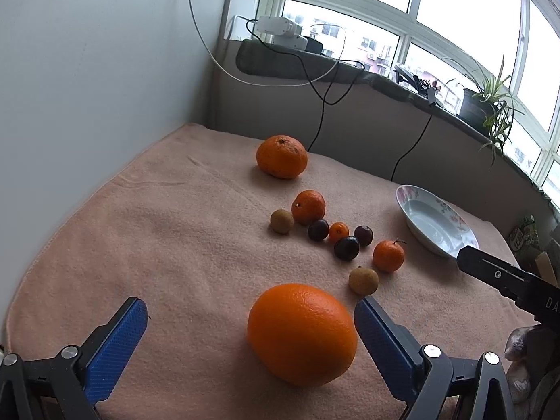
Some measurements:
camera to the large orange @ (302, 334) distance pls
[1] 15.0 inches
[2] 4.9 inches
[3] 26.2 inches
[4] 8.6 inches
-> [2]
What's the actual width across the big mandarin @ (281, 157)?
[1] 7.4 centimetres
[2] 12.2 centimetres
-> [1]
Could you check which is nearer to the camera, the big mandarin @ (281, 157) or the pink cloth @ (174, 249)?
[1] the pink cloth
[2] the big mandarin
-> [1]
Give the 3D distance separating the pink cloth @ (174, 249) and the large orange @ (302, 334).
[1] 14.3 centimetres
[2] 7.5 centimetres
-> [1]
